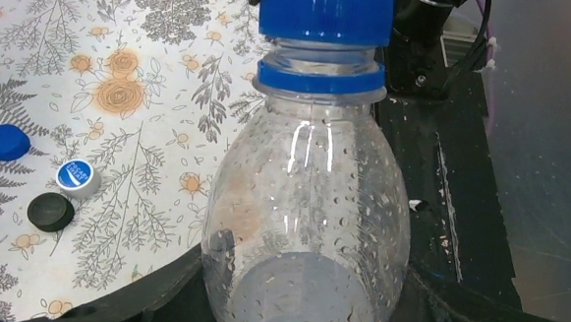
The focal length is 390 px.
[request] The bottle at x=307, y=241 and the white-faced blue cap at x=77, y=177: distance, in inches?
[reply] They're about 11.5 inches apart.
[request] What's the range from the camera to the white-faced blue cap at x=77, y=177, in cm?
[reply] 30.9 centimetres from the camera.
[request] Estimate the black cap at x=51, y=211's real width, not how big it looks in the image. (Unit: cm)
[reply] 3.2 centimetres
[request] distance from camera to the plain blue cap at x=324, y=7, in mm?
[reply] Maybe 74 millimetres.
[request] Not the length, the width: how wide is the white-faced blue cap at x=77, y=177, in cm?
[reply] About 3.3 centimetres across.
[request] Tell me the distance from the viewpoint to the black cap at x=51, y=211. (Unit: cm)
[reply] Around 29.8 centimetres.
